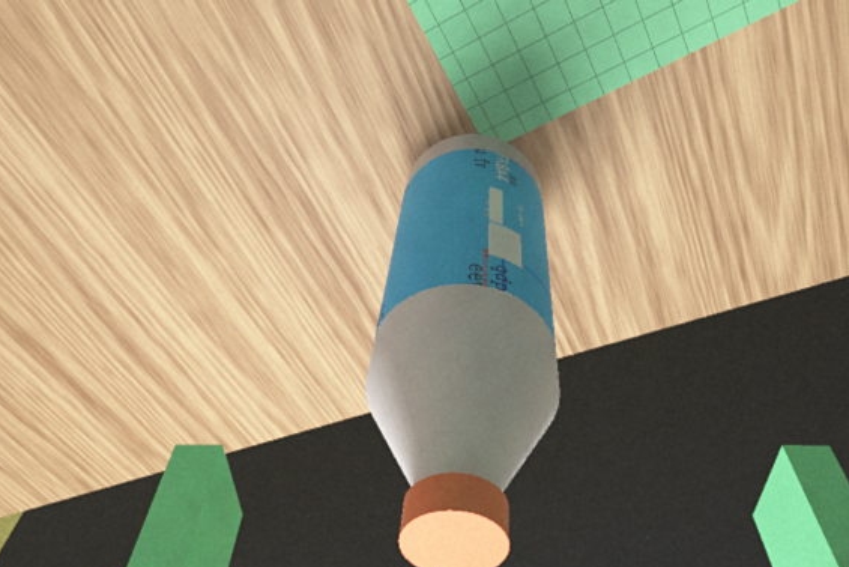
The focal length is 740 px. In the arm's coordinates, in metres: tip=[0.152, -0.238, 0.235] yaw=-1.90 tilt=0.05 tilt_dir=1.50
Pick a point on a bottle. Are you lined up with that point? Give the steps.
Bottle: pixel (465, 348)
Spot straight below the gripper: (499, 87)
Error right in the picture ≈ -0.008 m
Error up in the picture ≈ -0.025 m
Picture right, in the arm's axes = (cos(yaw), sin(yaw)) = (cos(-1.90), sin(-1.90)) = (-0.323, -0.946)
Picture up, in the arm's axes = (-sin(yaw), cos(yaw)) = (0.946, -0.323)
Move = error right * picture right + error up * picture up = -0.008 * (-0.323, -0.946) + (-0.025) * (0.946, -0.323) = (-0.021, 0.016) m
New position = tip + move = (0.152, -0.238) + (-0.021, 0.016) = (0.131, -0.222) m
Distance to move = sqrt((-0.021)^2 + 0.016^2) = 0.026 m
Lined up (within 0.02 m)? 0.026 >= 0.02, so no
